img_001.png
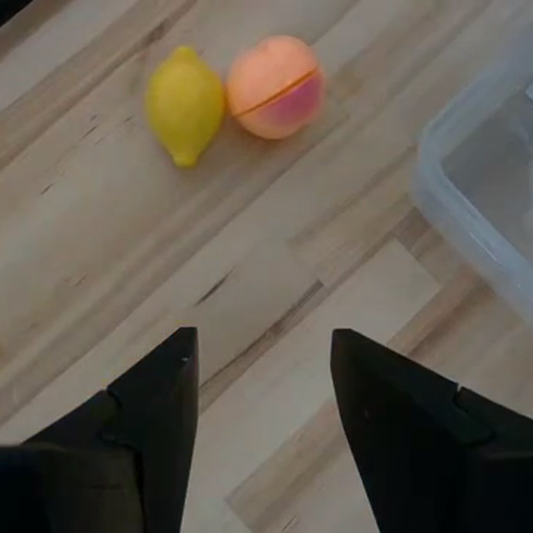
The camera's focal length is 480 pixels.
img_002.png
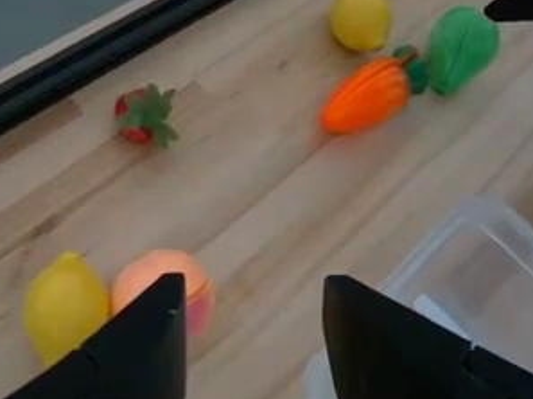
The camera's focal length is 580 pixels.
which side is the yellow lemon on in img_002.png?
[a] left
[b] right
a
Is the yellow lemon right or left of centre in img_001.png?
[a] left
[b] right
a
